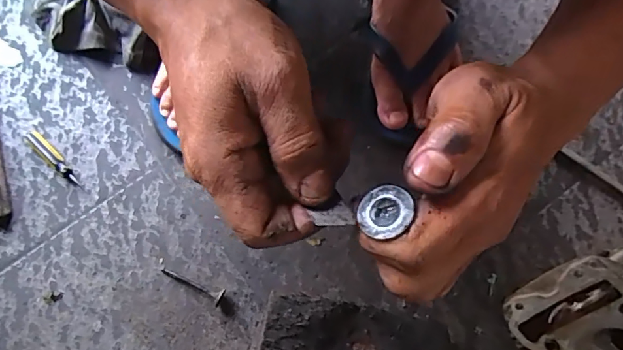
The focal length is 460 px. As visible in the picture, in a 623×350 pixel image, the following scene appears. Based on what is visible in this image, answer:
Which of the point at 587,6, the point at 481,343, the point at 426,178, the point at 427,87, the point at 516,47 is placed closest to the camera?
the point at 426,178

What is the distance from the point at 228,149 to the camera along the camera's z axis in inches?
7.89

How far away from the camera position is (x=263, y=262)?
19.32 inches

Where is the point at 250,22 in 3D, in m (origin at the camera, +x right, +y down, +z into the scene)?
(-0.028, -0.067, 0.209)

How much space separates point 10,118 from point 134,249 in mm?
214

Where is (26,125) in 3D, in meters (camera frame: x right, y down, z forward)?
(-0.327, -0.059, 0.488)

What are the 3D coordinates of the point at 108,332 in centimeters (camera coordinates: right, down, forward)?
(-21.1, 16.3, 43.8)

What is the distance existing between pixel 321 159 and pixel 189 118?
0.205ft

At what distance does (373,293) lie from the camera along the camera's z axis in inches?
19.69

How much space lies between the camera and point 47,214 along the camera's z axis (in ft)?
1.518

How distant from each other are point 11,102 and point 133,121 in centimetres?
14.5

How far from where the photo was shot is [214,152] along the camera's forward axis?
0.200m

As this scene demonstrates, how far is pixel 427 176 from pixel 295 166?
56 mm

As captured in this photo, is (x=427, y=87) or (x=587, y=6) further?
(x=427, y=87)

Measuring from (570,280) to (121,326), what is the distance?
0.421 meters

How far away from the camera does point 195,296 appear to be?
46.5 centimetres

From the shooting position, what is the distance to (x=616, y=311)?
41.4 centimetres

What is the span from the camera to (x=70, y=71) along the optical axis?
1.704 feet

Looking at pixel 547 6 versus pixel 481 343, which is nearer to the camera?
pixel 481 343

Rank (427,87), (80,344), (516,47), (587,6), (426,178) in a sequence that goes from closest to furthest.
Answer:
(426,178) < (587,6) < (80,344) < (427,87) < (516,47)

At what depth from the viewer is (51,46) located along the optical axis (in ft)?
1.720

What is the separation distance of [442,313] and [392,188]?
33.6cm
